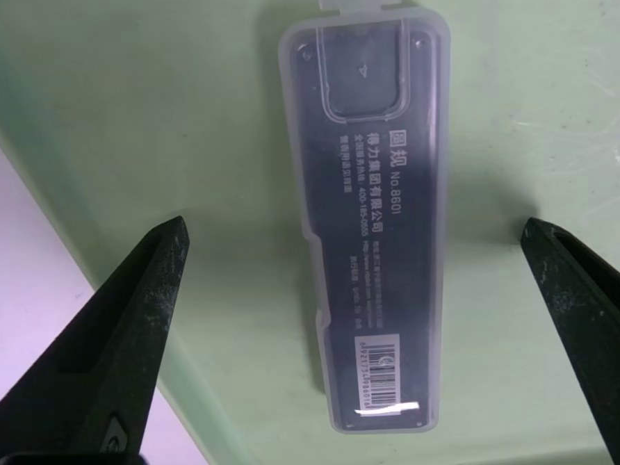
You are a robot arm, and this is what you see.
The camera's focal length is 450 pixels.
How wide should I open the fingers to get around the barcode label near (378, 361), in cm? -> The real width of the barcode label near (378, 361) is roughly 1.3 cm.
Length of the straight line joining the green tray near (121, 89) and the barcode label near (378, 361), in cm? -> Taking depth into account, the green tray near (121, 89) and the barcode label near (378, 361) are 10.3 cm apart.
